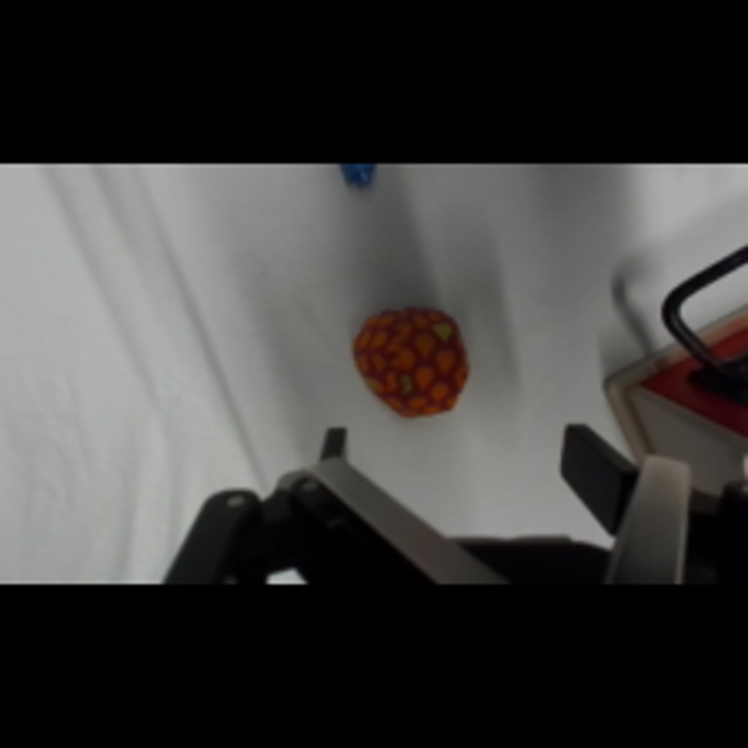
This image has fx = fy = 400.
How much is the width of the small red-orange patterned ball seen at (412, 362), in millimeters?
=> roughly 62mm
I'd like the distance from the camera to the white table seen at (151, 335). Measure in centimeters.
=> I'd say 25.8cm.
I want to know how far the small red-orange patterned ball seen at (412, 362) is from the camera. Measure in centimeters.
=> It's 21.3cm away.
